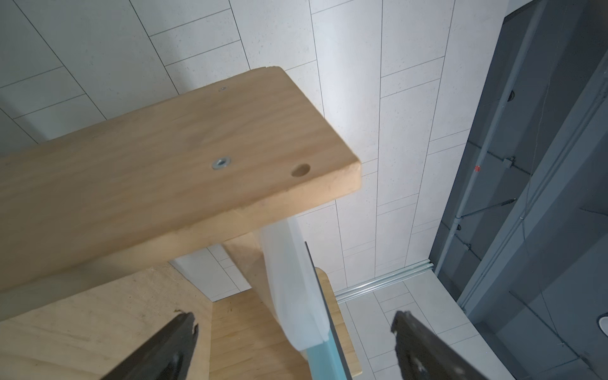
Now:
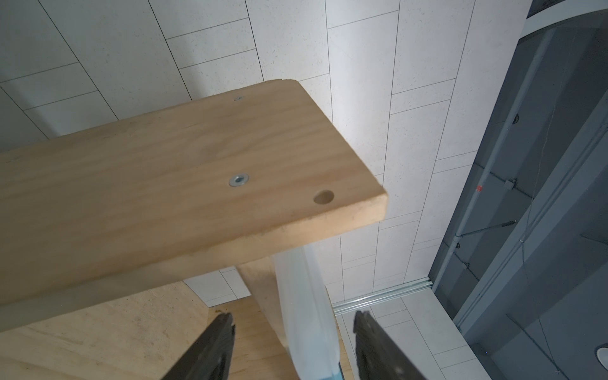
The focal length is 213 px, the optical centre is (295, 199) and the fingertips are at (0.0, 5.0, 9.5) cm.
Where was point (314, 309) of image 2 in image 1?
[301, 282]
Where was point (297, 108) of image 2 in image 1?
[279, 92]
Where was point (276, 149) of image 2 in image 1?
[258, 132]
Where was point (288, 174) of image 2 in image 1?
[267, 153]
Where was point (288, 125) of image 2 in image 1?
[272, 110]
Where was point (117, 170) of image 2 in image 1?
[107, 165]
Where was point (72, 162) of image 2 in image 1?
[63, 162]
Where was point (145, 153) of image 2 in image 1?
[133, 147]
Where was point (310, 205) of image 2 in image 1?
[288, 179]
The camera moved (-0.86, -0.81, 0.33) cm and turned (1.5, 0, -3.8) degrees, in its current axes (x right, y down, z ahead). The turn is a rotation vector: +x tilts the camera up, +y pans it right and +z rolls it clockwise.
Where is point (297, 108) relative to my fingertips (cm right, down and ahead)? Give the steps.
Same point in image 1: (279, 92)
Lens distortion: small
With the camera's turn undone = (279, 92) rotated by (-1.5, 0, 3.8) degrees = (286, 98)
Disparity in x = 286 − 297 = -11 px
Pixels from centre = 286 − 295 = -9 px
Depth = (focal length × move right − pixels from centre × move ahead) ÷ disparity = (213 × (-0.86) − (-9) × 0.33) ÷ (-11) = (-183.18 − (-2.97)) ÷ (-11) = -180.21 ÷ (-11) = 16.4 cm
Right of the camera ≈ 0.1 cm
Down from the camera ≈ -6.6 cm
From the fingertips = (right, down, depth) − fingertips = (0.1, -6.6, 16.4) − (0.0, 5.0, 9.5) = (0.1, -11.6, 6.9) cm
Would closing now pinch that exact spot? no
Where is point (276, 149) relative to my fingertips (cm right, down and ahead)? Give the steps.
Same point in image 1: (258, 132)
Lens distortion: small
With the camera's turn undone = (258, 132) rotated by (-1.5, 0, 3.8) degrees = (263, 136)
Disparity in x = 263 − 276 = -13 px
Pixels from centre = 263 − 295 = -32 px
Depth = (focal length × move right − pixels from centre × move ahead) ÷ disparity = (213 × (-0.86) − (-32) × 0.33) ÷ (-13) = (-183.18 − (-10.56)) ÷ (-13) = -172.62 ÷ (-13) = 13.3 cm
Right of the camera ≈ -1.2 cm
Down from the camera ≈ -2.9 cm
From the fingertips = (right, down, depth) − fingertips = (-1.2, -2.9, 13.3) − (0.0, 5.0, 9.5) = (-1.2, -7.9, 3.8) cm
Would closing now pinch that exact spot? no
